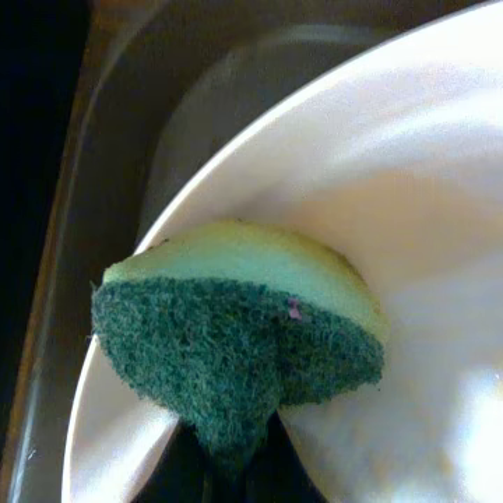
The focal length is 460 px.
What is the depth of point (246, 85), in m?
0.11
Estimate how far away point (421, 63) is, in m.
0.07
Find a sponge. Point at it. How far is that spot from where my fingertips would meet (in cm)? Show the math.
Where the fingertips would meet: at (231, 413), depth ≈ 9.5 cm
Sponge: at (235, 348), depth ≈ 7.9 cm
Ahead = object depth − fingertip depth = 7.9 − 9.5 = -1.6 cm
Right of the fingertips ≈ 0.1 cm
Down from the fingertips ≈ -1.7 cm
Total distance = √(ahead² + right² + down²) = √((-1.6)² + 0.1² + (-1.7)²) = 2.3 cm
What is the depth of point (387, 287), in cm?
9.3
